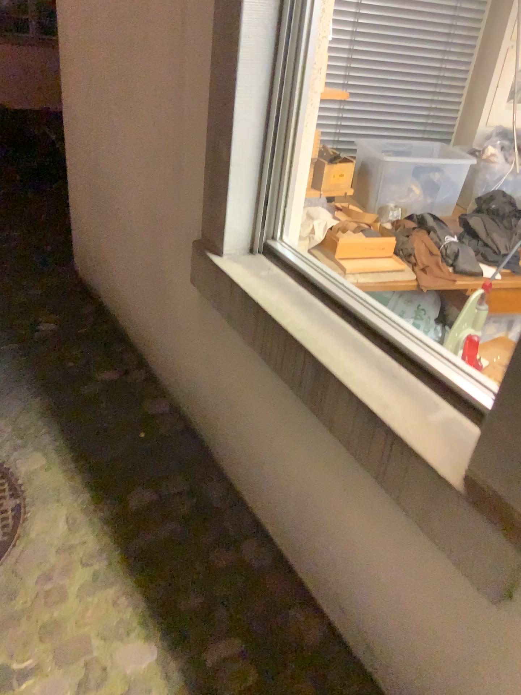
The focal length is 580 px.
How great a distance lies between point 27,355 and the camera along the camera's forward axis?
2.44 metres

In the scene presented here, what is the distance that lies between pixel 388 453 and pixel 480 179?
2394mm

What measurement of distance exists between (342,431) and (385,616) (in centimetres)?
39

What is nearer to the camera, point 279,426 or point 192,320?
point 279,426

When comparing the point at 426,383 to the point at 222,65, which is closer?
the point at 426,383

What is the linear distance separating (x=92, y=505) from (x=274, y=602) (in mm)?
614

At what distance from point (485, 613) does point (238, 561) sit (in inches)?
29.4

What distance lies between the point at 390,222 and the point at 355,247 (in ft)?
1.43

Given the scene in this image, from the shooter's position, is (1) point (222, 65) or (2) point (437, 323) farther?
(2) point (437, 323)

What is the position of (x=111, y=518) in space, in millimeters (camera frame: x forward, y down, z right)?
(1652, 513, -426)

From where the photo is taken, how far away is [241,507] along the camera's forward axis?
172 cm

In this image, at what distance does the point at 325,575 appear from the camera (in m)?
1.38

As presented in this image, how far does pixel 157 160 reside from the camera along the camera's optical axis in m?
1.91

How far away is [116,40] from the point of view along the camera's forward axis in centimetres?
217

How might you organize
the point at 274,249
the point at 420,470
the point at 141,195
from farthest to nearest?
the point at 141,195, the point at 274,249, the point at 420,470

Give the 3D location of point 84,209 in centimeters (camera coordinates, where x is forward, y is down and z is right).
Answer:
(282, -64, -86)

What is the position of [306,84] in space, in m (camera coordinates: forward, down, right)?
(1.50, -0.67, 0.12)

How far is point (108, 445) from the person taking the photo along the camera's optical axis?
6.39 feet

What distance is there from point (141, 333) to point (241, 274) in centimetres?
104

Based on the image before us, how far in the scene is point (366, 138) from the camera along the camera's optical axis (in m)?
3.23

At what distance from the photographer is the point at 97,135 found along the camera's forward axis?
251cm

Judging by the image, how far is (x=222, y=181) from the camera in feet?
4.84

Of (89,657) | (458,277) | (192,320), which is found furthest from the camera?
(458,277)
